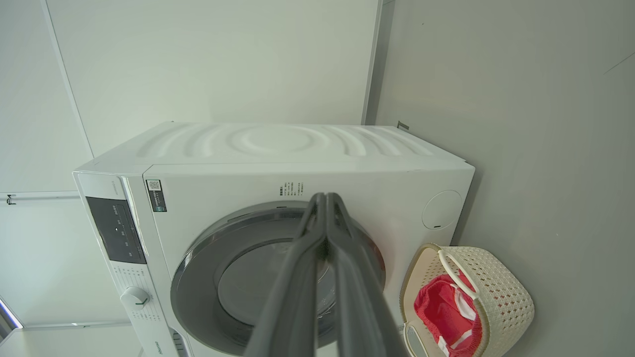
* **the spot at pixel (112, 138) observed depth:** 84.8 centimeters
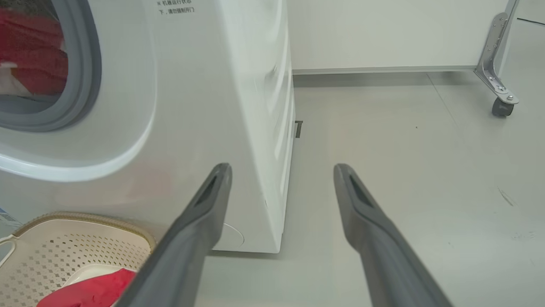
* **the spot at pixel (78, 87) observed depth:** 26.8 centimeters
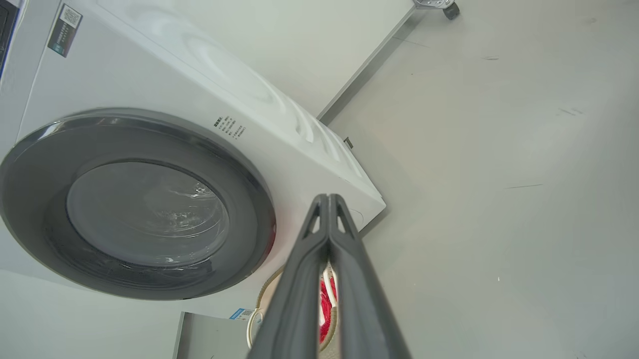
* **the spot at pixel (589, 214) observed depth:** 35.0 centimeters
